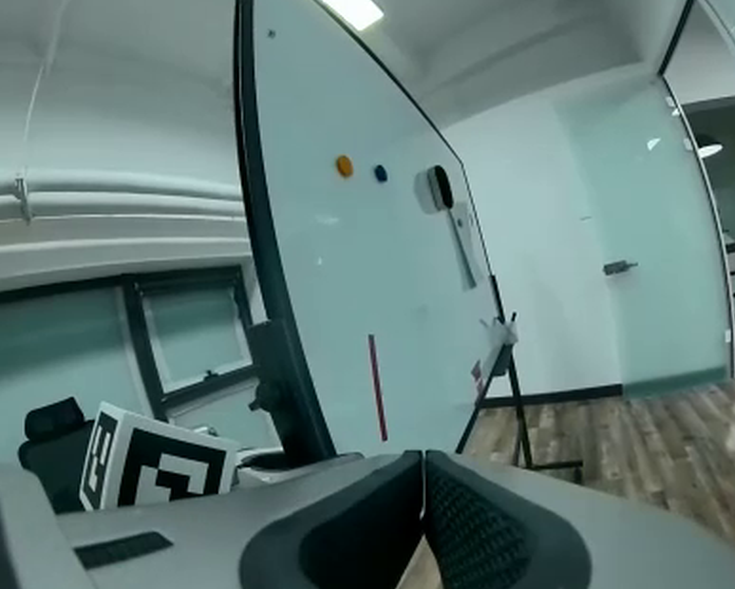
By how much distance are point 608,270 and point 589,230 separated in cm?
32.6

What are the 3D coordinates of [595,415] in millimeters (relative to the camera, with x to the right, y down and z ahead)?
(1614, 877, 1552)

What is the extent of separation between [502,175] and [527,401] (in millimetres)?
1920

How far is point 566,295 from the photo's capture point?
1.826 m

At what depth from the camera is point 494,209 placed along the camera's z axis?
212.0 cm

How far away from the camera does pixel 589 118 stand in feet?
5.089

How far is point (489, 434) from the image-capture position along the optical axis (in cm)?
191.9

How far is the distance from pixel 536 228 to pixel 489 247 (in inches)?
16.28

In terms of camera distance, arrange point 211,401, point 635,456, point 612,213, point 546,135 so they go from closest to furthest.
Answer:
point 635,456
point 612,213
point 546,135
point 211,401

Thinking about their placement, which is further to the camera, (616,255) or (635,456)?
(616,255)

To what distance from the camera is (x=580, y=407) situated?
173.1 cm

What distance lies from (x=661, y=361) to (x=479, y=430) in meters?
1.531

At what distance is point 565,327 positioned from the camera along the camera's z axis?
1856 millimetres

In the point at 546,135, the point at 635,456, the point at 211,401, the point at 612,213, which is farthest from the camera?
the point at 211,401

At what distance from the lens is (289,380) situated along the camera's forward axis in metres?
0.236

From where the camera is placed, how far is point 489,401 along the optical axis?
2.330 metres

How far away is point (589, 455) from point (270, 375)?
6.173ft

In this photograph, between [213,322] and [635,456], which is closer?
[635,456]

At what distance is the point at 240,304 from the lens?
8.078ft

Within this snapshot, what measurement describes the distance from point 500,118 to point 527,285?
55.65 inches

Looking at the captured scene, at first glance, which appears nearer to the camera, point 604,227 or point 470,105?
point 604,227

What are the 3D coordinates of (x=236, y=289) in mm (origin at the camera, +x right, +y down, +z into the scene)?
(-1145, -47, 2468)

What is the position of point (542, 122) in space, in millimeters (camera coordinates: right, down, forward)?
(1299, -1375, 1784)
